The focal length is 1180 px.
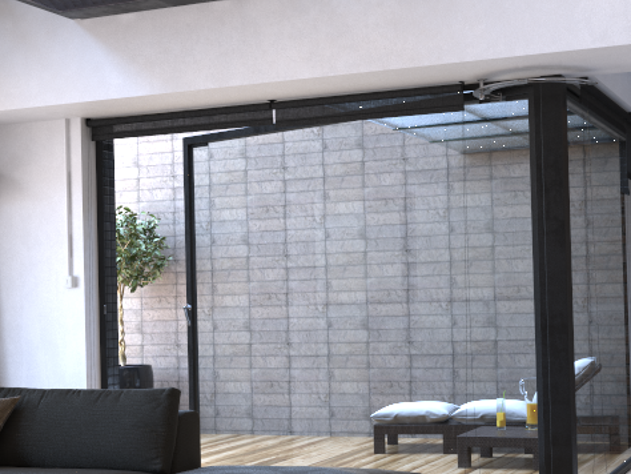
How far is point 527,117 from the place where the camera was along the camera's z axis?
558 centimetres

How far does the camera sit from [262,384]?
264 inches

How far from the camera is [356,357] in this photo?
6249 millimetres

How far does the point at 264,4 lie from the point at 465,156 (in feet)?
3.86

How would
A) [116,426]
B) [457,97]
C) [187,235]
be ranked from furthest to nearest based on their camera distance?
1. [187,235]
2. [457,97]
3. [116,426]

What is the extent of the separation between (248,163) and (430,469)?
2073 millimetres

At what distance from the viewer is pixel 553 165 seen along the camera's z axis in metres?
5.45

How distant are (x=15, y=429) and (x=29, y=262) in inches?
64.2

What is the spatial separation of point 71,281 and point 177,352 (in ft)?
11.6

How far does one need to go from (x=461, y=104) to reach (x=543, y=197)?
1.96 ft

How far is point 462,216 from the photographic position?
19.1 feet

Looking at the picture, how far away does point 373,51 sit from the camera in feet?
17.4

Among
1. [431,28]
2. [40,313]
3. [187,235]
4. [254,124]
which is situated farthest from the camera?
[187,235]

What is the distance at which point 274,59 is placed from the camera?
5.50m

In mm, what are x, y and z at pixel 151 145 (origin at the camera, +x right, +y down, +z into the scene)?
(-1376, -763, 10002)

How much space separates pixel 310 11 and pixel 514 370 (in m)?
1.94

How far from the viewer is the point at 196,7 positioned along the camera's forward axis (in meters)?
5.69

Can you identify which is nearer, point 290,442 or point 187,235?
point 290,442

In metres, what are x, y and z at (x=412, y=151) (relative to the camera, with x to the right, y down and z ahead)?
(0.49, -0.44, 6.03)

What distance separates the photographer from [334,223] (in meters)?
6.37

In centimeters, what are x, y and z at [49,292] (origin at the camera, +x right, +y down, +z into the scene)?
(-144, 30, 647)

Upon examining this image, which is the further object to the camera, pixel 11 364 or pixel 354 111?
pixel 11 364
